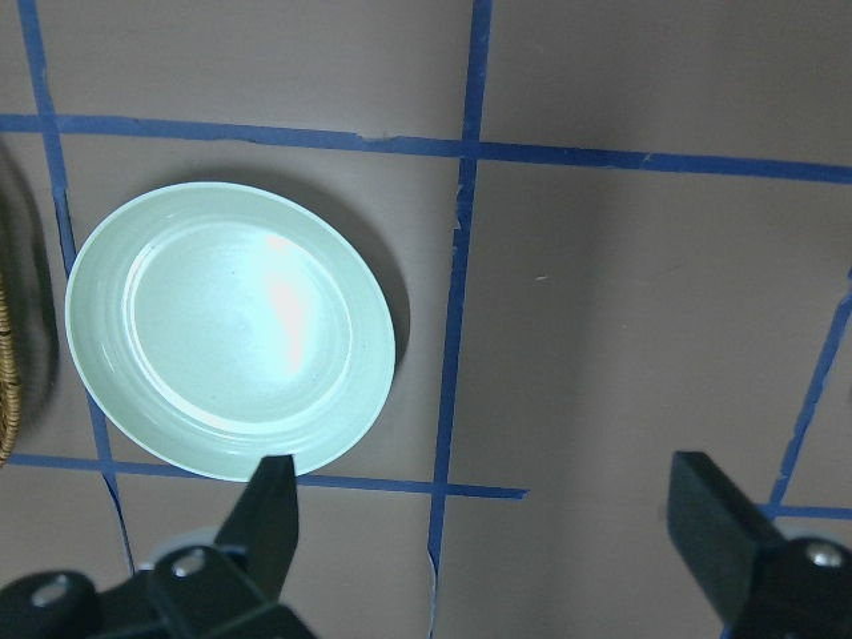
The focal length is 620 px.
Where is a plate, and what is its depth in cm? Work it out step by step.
Position in the image: (229, 326)
Edges: (79, 256), (381, 407)
Span in pixels = √((381 - 79)² + (407 - 256)²) = 338 px
Actual span ≈ 19.6 cm
Distance = focal length · actual span / span in pixels = 620 · 19.6 / 338 = 36.0 cm
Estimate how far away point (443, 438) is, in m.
0.426
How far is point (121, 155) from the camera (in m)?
0.355
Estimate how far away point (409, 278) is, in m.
0.381
